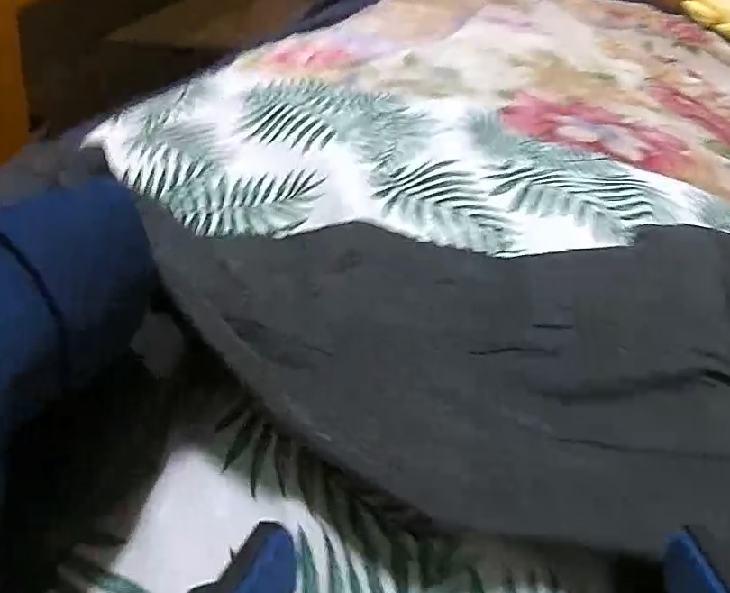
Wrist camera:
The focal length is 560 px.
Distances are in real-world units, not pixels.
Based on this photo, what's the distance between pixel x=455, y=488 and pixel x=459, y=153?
I get 273 mm.

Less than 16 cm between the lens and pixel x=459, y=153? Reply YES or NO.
NO

